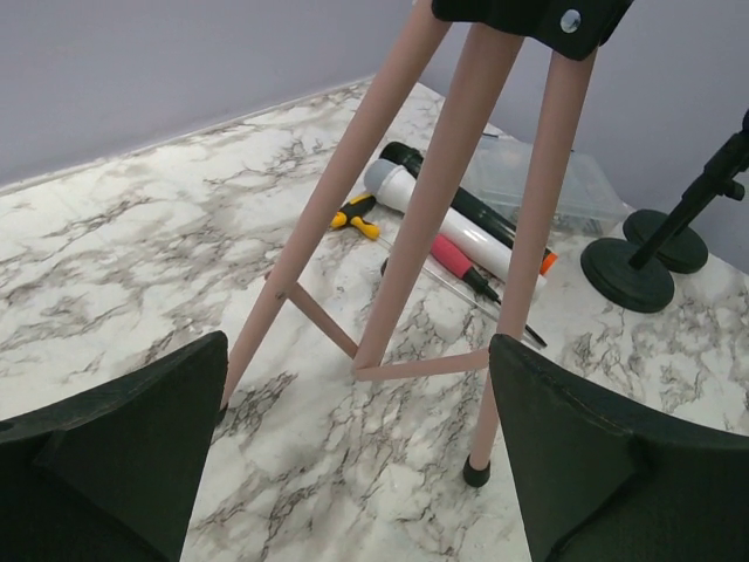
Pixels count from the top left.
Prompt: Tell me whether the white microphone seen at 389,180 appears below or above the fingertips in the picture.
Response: above

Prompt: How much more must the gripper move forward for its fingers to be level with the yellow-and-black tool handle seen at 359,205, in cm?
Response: 31.8 cm

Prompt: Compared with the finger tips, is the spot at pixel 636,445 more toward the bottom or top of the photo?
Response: bottom

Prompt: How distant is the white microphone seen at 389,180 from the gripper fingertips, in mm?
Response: 386 mm

